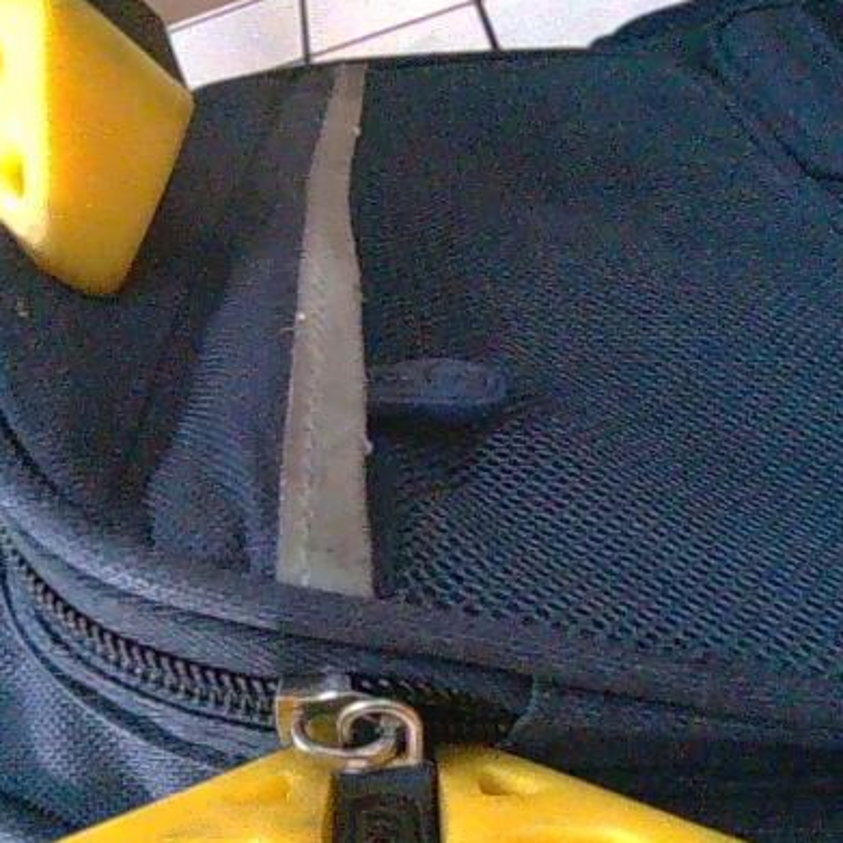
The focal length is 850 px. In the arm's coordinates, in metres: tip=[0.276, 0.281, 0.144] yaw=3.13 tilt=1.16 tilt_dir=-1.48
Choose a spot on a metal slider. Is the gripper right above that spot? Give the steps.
Metal slider: pixel (348, 725)
Spot straight below the gripper: (380, 789)
Gap right in the image ≈ 0.000 m
Gap up in the image ≈ 0.001 m
Image right, in the arm's axes = (cos(yaw), sin(yaw)) = (cos(3.13), sin(3.13)) = (-1.000, 0.012)
Image up, in the arm's axes = (-sin(yaw), cos(yaw)) = (-0.012, -1.000)
Move = gap right * image right + gap up * image up = 0.000 * (-1.000, 0.012) + 0.001 * (-0.012, -1.000) = (0.000, -0.001) m
Goal = tip + move = (0.276, 0.281) + (0.000, -0.001) = (0.276, 0.280) m
Length of the move = sqrt(0.000^2 + (-0.001)^2) = 0.001 m
Lined up (within 0.02 m)? 0.001 < 0.02, so yes
